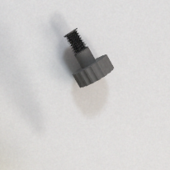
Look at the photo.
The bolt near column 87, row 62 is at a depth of 17.3 cm.
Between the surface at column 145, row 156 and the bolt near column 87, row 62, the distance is 8.4 cm.
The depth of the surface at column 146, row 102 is 20.4 cm.
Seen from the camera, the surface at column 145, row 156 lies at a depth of 20.5 cm.
